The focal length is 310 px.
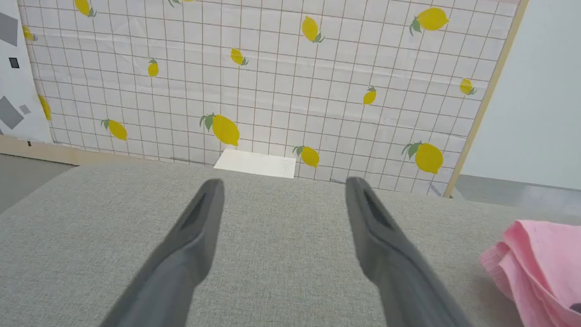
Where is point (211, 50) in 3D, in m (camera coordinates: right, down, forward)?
(-0.214, -0.305, 0.831)

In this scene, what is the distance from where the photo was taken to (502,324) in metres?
0.24

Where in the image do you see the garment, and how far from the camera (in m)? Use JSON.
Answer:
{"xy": [559, 261], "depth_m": 0.251}

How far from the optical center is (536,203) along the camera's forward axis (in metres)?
1.17

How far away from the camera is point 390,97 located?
0.86 metres

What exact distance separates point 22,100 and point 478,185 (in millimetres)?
1579

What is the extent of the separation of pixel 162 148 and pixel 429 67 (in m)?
0.81

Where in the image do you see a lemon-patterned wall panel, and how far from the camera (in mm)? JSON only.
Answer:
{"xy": [260, 62], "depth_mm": 840}

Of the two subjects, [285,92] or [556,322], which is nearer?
[556,322]

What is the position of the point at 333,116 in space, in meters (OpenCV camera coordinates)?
(0.120, -0.134, 0.898)

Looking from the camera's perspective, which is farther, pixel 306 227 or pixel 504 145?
pixel 504 145

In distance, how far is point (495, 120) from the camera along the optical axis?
1.04 m

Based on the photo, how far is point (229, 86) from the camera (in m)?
0.88

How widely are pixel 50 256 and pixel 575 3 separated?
1.28 meters

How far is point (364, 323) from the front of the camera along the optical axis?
23.0 centimetres

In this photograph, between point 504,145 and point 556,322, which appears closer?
point 556,322

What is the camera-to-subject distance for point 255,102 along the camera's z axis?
894 millimetres

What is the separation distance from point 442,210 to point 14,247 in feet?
1.50

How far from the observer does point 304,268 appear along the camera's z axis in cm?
27.3
